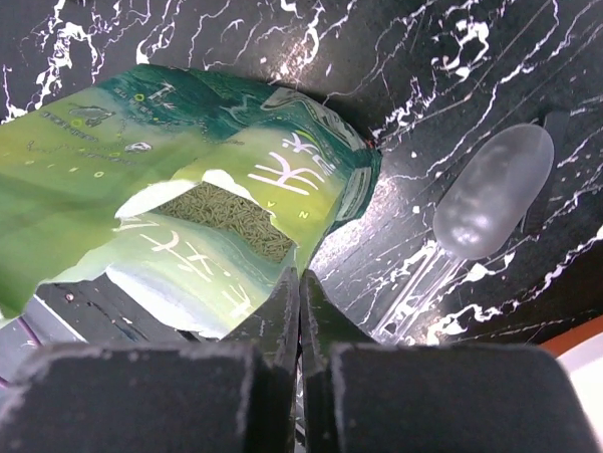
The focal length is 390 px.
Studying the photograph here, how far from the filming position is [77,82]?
0.402 meters

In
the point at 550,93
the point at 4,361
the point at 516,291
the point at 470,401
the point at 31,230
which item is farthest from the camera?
the point at 4,361

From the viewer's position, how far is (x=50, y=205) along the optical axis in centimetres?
13.8

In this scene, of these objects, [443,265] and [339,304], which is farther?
[339,304]

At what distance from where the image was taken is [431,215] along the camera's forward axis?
34.8 cm

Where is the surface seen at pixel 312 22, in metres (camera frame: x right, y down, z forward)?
(0.009, -0.169, 0.325)

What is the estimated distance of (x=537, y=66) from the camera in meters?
0.292

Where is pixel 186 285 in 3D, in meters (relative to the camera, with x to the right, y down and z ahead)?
(-0.045, 0.023, 0.152)

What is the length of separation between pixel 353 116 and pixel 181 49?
17.2cm

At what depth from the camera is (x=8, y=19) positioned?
1.313 ft

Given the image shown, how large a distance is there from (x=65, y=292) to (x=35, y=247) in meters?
0.439

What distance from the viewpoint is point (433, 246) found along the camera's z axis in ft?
1.175

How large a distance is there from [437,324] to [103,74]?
413 mm

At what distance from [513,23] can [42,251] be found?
33.1cm

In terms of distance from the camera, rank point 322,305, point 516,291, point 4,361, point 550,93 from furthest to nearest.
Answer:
point 4,361, point 516,291, point 550,93, point 322,305

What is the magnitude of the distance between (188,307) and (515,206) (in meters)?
0.278

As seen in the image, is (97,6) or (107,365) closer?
(107,365)

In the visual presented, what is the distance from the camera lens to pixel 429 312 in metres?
0.378

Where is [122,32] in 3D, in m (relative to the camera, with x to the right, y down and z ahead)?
(-0.170, -0.184, 0.372)

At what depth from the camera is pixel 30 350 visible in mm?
553

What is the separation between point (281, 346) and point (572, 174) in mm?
325

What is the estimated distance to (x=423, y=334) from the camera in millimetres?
387

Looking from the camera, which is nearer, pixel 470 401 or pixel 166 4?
pixel 470 401
